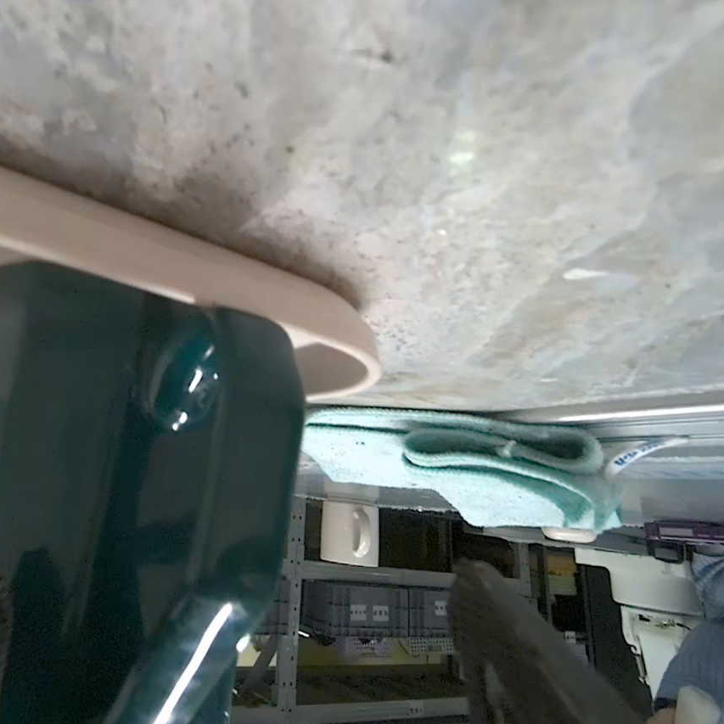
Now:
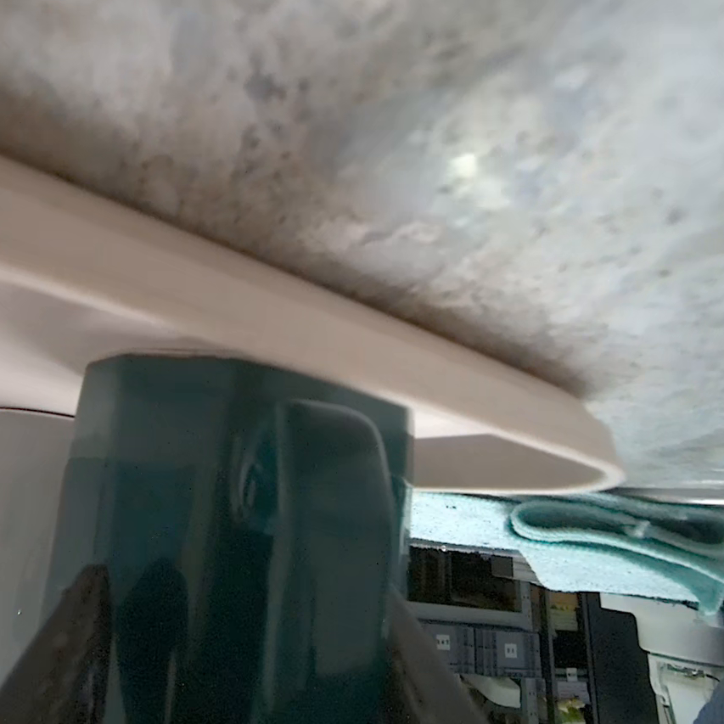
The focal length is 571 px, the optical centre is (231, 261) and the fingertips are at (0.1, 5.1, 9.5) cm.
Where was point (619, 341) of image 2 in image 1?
[327, 229]
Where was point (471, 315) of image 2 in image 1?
[193, 208]
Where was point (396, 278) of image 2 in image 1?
[105, 172]
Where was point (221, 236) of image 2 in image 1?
out of view
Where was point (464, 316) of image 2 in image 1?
[189, 210]
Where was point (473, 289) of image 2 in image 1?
[170, 179]
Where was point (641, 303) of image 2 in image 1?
[303, 184]
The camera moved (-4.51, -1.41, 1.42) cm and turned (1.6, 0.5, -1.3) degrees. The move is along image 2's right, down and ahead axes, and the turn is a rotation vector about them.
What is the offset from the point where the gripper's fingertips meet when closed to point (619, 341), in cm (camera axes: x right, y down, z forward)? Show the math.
In image 1: (327, 229)
Lens distortion: small
Corrected for the turn = (327, 229) rotated by (-1.6, -0.5, 1.3) degrees = (322, 247)
Disparity in x = 322 − 619 = -297 px
Pixels from centre = 322 − 231 = 91 px
Depth = (focal length × move right − pixels from centre × move ahead) / disparity = (571 × (-4.51) − 91 × 1.42) / (-297) = (-2575.21 − 129.22) / (-297) = -2704.43 / (-297) = 9.1 cm
Right of the camera = (x − centre x) × depth / focal length = (619 − 231) × 9.1 / 571 = 6.2 cm
Down from the camera = (y − centre y) × depth / focal length = (341 − 261) × 9.1 / 571 = 1.3 cm
Offset = (right, down, depth) − fingertips = (6.2, 1.3, 9.1) − (0.1, 5.1, 9.5) = (6.1, -3.8, -0.4) cm
Would closing now pinch that exact spot? no
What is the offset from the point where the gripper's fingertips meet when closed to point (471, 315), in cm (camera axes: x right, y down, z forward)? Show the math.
In image 1: (193, 208)
Lens distortion: small
Corrected for the turn = (193, 208) rotated by (-1.6, -0.5, 1.3) degrees = (189, 223)
Disparity in x = 189 − 471 = -282 px
Pixels from centre = 189 − 231 = -42 px
Depth = (focal length × move right − pixels from centre × move ahead) / disparity = (571 × (-4.51) − (-42) × 1.42) / (-282) = (-2575.21 − (-59.64)) / (-282) = -2515.57 / (-282) = 8.9 cm
Right of the camera = (x − centre x) × depth / focal length = (471 − 231) × 8.9 / 571 = 3.7 cm
Down from the camera = (y − centre y) × depth / focal length = (315 − 261) × 8.9 / 571 = 0.8 cm
Offset = (right, down, depth) − fingertips = (3.7, 0.8, 8.9) − (0.1, 5.1, 9.5) = (3.6, -4.3, -0.6) cm
Would closing now pinch that exact spot? no
